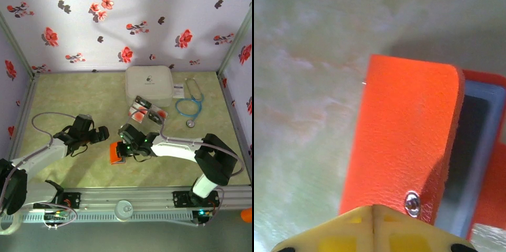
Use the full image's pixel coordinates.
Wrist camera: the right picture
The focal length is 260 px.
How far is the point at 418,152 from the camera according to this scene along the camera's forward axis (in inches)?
4.23

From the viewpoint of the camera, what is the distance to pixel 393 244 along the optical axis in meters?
0.072

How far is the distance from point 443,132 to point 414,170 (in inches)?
0.80

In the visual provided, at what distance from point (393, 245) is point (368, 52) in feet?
0.354

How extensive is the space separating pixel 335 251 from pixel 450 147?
5.6 centimetres

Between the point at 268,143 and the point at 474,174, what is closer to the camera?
the point at 474,174

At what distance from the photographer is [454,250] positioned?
63 mm

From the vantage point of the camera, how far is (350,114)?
0.157 metres

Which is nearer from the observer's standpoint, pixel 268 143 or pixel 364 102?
pixel 364 102

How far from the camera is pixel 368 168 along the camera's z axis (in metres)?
0.128

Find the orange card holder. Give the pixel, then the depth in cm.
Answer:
(409, 135), 11.2 cm

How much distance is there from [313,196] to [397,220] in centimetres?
11.4

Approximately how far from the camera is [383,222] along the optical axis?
7.8 cm

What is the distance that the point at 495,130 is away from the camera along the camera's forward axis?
0.377ft

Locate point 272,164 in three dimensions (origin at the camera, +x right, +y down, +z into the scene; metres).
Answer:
(-0.084, 0.030, 0.194)

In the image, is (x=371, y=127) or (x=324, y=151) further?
(x=324, y=151)

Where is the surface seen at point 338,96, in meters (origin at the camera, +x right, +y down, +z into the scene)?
(-0.026, -0.019, 0.160)

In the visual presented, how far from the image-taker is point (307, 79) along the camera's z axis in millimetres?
170
